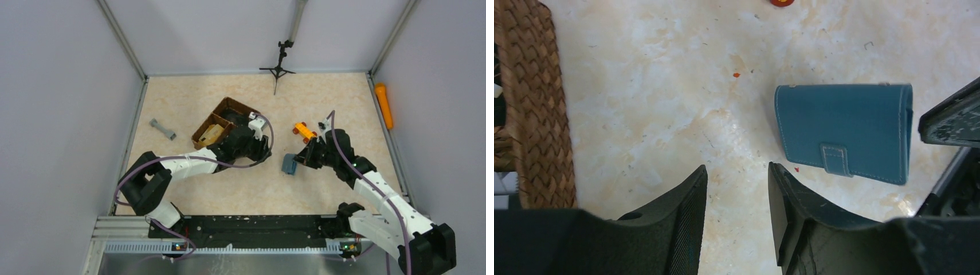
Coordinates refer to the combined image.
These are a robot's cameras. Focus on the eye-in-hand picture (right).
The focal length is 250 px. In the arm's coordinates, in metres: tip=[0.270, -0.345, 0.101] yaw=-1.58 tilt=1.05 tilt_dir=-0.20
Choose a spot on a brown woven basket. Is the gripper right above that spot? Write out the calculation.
Brown woven basket: at (534, 103)
Spot straight below the gripper: (712, 171)
Gap right in the image ≈ -0.116 m
Gap up in the image ≈ 0.036 m
Image right, in the arm's axes = (cos(yaw), sin(yaw)) = (cos(-1.58), sin(-1.58)) = (-0.009, -1.000)
Image up, in the arm's axes = (-sin(yaw), cos(yaw)) = (1.000, -0.009)
Move = gap right × image right + gap up × image up = -0.116 × (-0.009, -1.000) + 0.036 × (1.000, -0.009) = (0.037, 0.116) m
New position = tip + move = (0.270, -0.345) + (0.037, 0.116) = (0.307, -0.229) m
Distance to move = √(0.037² + 0.116²) = 0.122 m
Lined up (within 0.02 m)? 0.122 ≥ 0.02, so no
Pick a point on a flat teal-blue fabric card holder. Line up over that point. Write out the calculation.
Flat teal-blue fabric card holder: at (844, 129)
Spot straight below the gripper: (712, 171)
Gap right in the image ≈ 0.084 m
Gap up in the image ≈ 0.030 m
Image right, in the arm's axes = (cos(yaw), sin(yaw)) = (cos(-1.58), sin(-1.58)) = (-0.009, -1.000)
Image up, in the arm's axes = (-sin(yaw), cos(yaw)) = (1.000, -0.009)
Move = gap right × image right + gap up × image up = 0.084 × (-0.009, -1.000) + 0.030 × (1.000, -0.009) = (0.029, -0.084) m
New position = tip + move = (0.270, -0.345) + (0.029, -0.084) = (0.299, -0.429) m
Distance to move = √(0.029² + (-0.084)²) = 0.089 m
Lined up before the move (within 0.02 m)? 0.089 ≥ 0.02, so no
